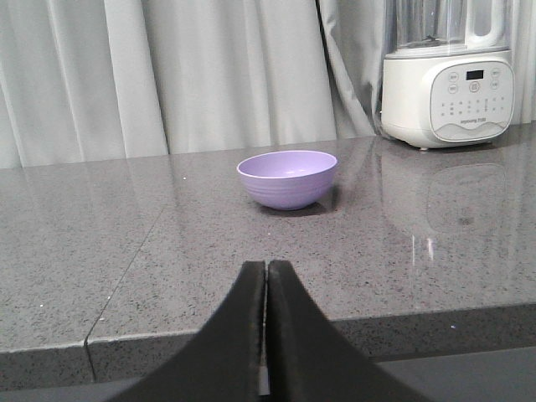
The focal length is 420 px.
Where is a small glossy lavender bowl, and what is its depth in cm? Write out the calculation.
Pixel: (286, 180)
Edges: (241, 180), (332, 180)
Size in pixels = 332 - 241 = 91 px
Real size ≈ 11.5 cm
Distance from the camera = focal length * real size / size in pixels = 420 * 11.5 / 91 = 53.1 cm
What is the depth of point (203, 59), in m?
0.906
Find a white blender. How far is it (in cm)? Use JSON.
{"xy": [447, 96], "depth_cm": 71.7}
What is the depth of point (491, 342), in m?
0.348
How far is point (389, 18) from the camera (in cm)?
87.3
